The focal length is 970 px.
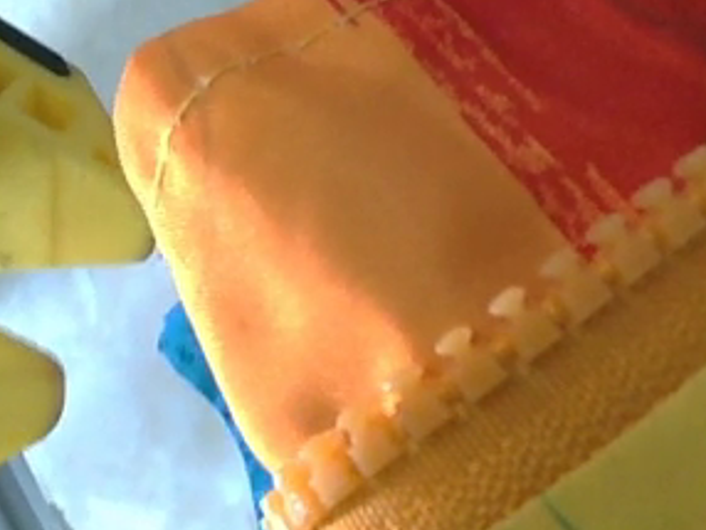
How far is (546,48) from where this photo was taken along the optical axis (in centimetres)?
7.4

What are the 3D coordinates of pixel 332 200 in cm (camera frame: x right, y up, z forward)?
(-0.1, 0.5, 7.0)

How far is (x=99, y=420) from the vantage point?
1.112 ft

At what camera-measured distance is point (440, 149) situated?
7.1 centimetres

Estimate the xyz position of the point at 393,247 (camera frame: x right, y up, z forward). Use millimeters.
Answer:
(3, 1, 68)

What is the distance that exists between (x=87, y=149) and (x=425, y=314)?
131 millimetres

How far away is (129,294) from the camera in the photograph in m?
0.347

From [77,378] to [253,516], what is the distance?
9.8cm

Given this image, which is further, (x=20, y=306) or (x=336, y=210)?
(x=20, y=306)

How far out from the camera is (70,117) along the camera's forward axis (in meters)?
0.187

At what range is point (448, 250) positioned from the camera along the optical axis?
0.223ft

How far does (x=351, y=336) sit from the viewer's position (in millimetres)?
67

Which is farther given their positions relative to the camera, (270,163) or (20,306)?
(20,306)

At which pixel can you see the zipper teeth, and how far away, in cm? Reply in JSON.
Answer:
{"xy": [551, 297], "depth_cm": 6.4}

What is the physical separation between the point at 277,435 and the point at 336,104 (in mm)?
25

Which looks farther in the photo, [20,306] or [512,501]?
[20,306]

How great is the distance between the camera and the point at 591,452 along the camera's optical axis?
0.201ft
